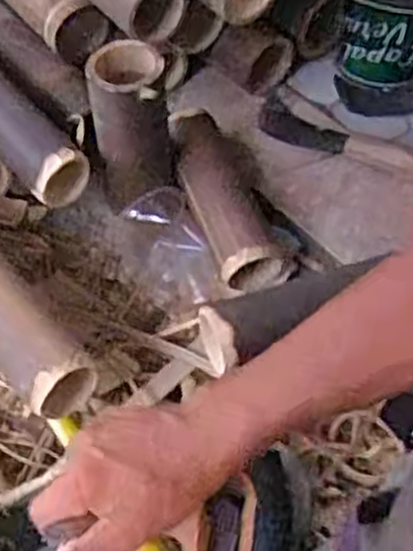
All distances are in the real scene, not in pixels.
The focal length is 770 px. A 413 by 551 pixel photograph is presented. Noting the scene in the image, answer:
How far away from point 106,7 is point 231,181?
0.736 ft

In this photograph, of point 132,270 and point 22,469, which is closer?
point 22,469

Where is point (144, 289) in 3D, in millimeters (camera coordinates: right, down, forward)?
(-62, 13, 760)

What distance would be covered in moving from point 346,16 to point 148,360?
0.41m

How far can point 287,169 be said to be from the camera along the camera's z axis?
31.61 inches

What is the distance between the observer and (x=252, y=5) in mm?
690

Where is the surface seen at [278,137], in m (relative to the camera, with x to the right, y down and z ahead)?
(0.076, -0.149, 0.836)

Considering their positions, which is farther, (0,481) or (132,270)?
(132,270)

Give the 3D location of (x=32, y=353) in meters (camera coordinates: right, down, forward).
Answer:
(-0.137, 0.061, 0.595)

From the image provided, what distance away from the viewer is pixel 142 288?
761 mm

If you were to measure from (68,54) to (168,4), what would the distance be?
130 mm

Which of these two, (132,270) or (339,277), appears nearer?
(339,277)

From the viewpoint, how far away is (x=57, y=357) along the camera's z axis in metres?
0.59

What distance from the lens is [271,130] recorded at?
839 mm

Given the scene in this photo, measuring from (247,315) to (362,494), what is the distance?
6.65 inches

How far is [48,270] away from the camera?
753mm

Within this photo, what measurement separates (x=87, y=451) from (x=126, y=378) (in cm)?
20.6

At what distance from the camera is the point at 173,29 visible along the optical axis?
77.8cm

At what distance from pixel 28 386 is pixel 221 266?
227 mm

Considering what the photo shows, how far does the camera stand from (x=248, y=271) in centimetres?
72.1

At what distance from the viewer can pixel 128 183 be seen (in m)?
0.73
